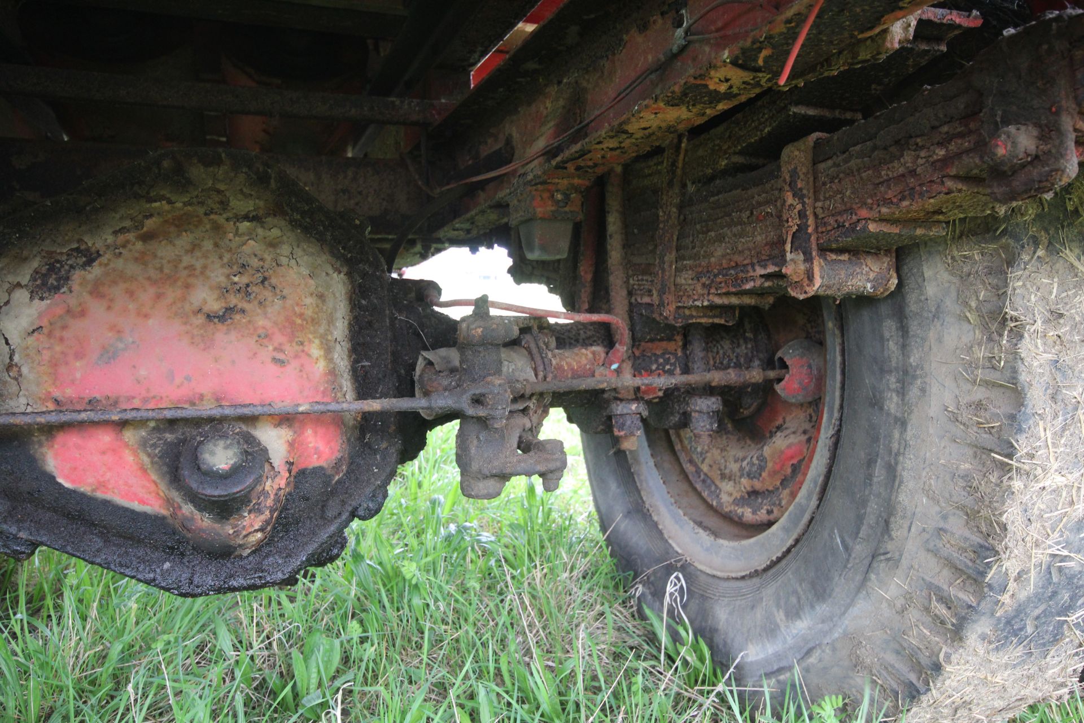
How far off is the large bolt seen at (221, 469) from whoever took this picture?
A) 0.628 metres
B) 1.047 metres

B

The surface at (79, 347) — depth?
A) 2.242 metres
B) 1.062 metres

B

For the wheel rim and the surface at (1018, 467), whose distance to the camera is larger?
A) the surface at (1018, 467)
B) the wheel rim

B

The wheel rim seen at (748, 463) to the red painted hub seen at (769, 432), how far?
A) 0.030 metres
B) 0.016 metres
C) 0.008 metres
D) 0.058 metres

D

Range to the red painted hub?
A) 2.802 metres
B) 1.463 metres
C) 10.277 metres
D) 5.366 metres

B

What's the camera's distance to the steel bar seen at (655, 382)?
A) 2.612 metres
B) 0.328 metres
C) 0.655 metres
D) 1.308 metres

D

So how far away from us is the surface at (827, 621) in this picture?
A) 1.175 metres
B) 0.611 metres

A

